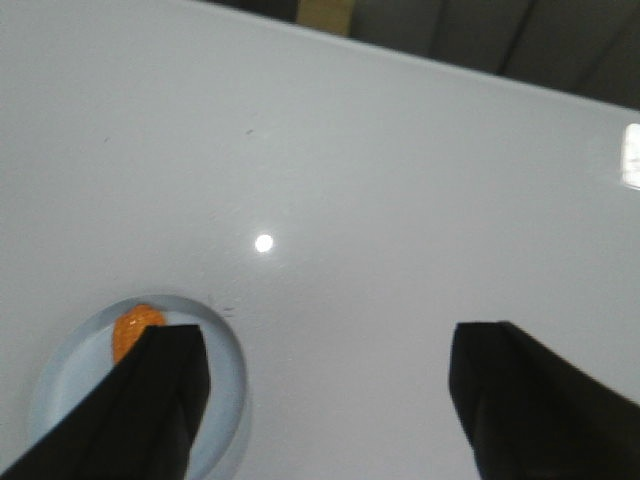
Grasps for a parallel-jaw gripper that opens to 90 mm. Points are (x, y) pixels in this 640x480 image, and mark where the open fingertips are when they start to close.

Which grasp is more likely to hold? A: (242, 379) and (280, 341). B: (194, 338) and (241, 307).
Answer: B

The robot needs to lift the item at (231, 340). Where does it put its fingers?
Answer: [[209, 338], [236, 316]]

